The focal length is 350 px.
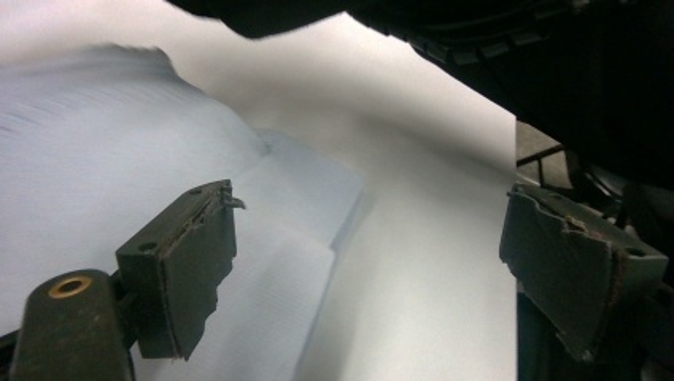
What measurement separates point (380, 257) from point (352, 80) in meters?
0.168

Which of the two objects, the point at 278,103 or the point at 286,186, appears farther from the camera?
the point at 278,103

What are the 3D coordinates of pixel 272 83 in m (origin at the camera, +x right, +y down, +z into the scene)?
(-0.051, -0.085, 0.273)

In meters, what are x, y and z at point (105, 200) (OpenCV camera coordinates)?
(-0.107, 0.005, 0.159)

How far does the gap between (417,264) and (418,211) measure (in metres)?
0.038

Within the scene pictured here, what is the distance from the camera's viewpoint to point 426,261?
0.200m

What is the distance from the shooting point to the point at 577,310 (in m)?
0.072

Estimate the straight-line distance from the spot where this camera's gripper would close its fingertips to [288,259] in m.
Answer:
0.075

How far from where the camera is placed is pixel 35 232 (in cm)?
14.4

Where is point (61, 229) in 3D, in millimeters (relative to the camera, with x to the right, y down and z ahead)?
(-118, 17, 147)

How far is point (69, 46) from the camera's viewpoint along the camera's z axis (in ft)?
0.827

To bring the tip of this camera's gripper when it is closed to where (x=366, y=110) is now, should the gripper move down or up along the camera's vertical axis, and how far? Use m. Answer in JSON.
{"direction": "up", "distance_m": 0.072}

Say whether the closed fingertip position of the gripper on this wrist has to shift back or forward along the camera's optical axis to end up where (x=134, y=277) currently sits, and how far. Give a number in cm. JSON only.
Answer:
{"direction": "back", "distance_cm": 4.4}

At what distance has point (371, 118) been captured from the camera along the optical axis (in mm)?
270

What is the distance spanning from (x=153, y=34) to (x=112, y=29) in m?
0.031

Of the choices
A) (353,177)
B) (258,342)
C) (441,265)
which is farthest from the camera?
(353,177)

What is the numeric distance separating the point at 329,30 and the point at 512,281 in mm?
277

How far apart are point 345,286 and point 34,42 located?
282mm

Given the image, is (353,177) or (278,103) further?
(278,103)

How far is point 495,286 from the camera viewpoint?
0.198 metres

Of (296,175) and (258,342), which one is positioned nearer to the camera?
(258,342)

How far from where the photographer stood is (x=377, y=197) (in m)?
0.222

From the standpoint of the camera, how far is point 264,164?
208 mm

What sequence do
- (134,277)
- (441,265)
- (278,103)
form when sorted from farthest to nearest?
(278,103) → (441,265) → (134,277)

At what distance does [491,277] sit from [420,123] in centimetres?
13.2

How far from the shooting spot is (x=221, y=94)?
0.253 metres

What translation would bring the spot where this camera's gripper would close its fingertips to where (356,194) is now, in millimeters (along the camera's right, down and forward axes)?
(3, -5, 102)
